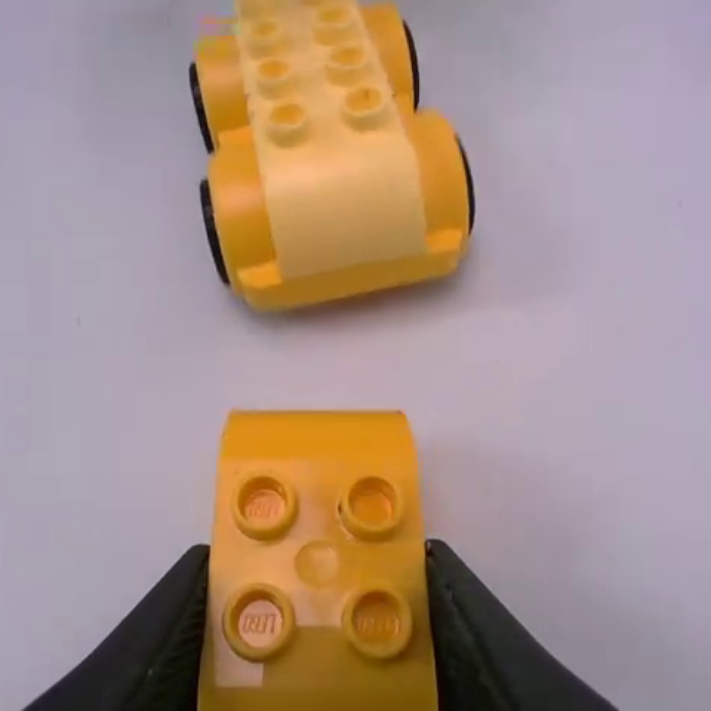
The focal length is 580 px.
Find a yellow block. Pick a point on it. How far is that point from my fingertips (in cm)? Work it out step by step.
Where the fingertips would meet: pixel (317, 575), depth ≈ 9.5 cm
Yellow block: pixel (319, 613), depth ≈ 8.2 cm
Forward = object depth - fingertip depth = 8.2 - 9.5 = -1.3 cm
Right of the fingertips ≈ 0.0 cm
Down from the fingertips ≈ 0.1 cm
Total distance = √(forward² + right² + down²) = √((-1.3)² + 0.0² + 0.1²) = 1.3 cm
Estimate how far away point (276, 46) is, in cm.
13.9
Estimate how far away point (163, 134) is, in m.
0.185
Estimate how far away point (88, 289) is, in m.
0.156
